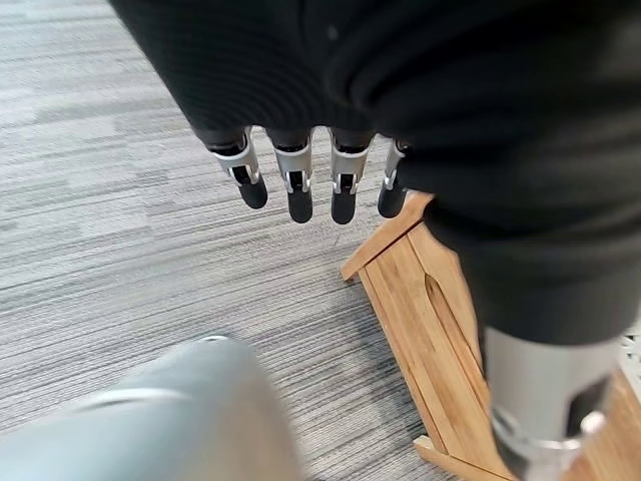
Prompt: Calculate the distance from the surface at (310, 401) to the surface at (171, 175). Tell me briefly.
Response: roughly 20.9 in

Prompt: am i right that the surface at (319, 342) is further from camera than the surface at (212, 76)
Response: yep

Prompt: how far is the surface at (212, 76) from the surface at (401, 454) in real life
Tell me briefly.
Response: Straight line: 25.1 in.

